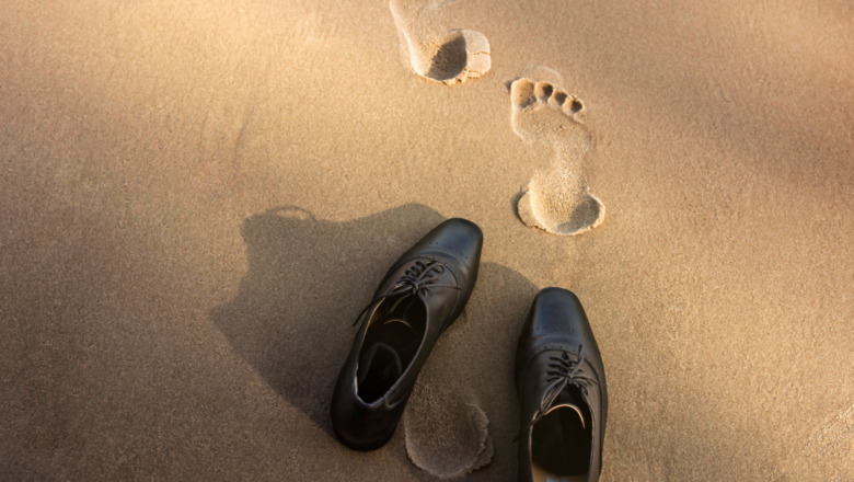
- lens-to-footprint in sand at <567, 164> distance: 81 centimeters
- lens-to-spot at pixel <668, 273> distance: 76 centimeters
- lens-to-black leather shoe at <404, 332> distance: 69 centimeters
- lens-to-spot at pixel <806, 391> distance: 70 centimeters
- lens-to-spot at pixel <97, 265> distance: 72 centimeters
- lens-to-spot at pixel <173, 344> distance: 69 centimeters
